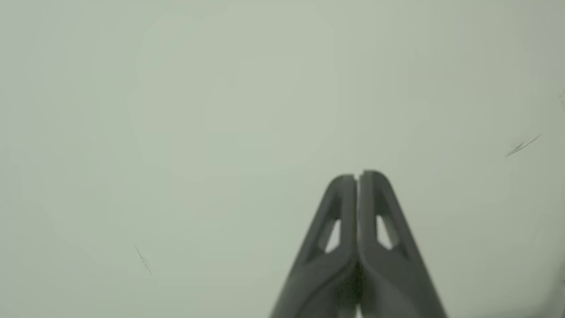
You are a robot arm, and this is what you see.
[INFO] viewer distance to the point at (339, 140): 29 in
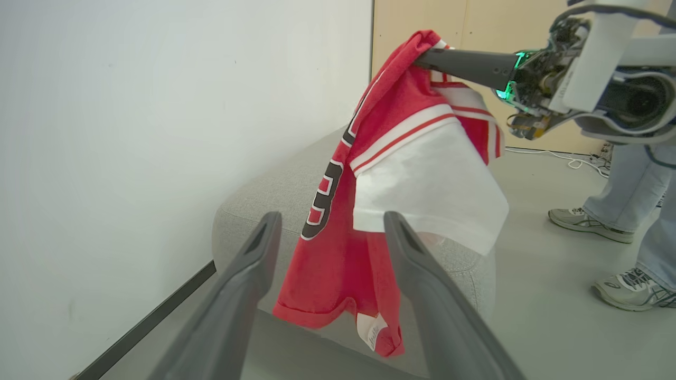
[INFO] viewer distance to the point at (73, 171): 17 in
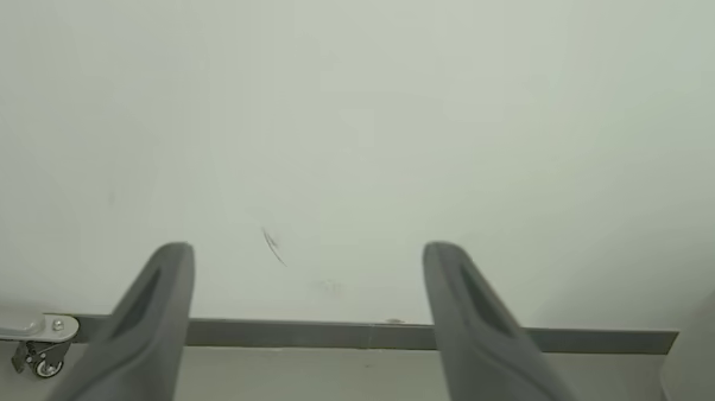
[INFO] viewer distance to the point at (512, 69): 26 in
